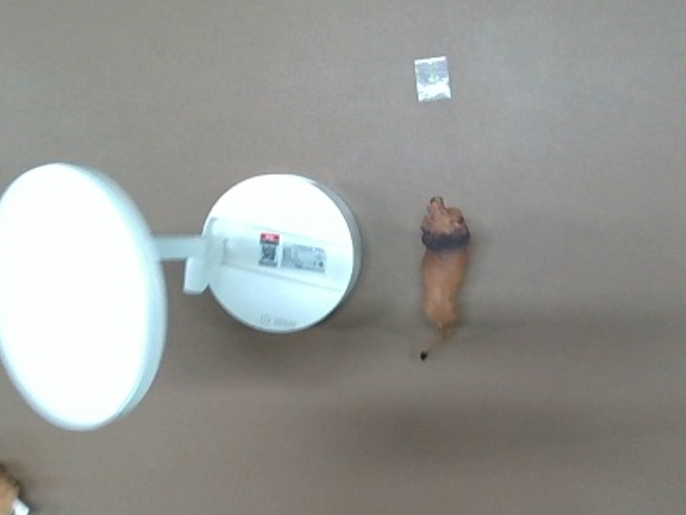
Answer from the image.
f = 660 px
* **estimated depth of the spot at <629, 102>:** 0.466 meters
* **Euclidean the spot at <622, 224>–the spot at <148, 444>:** 0.431 meters
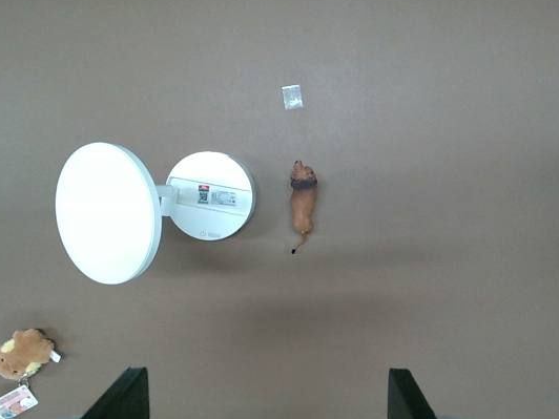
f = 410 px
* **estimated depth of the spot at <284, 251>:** 0.573 meters
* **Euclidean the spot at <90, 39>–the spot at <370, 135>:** 0.399 meters
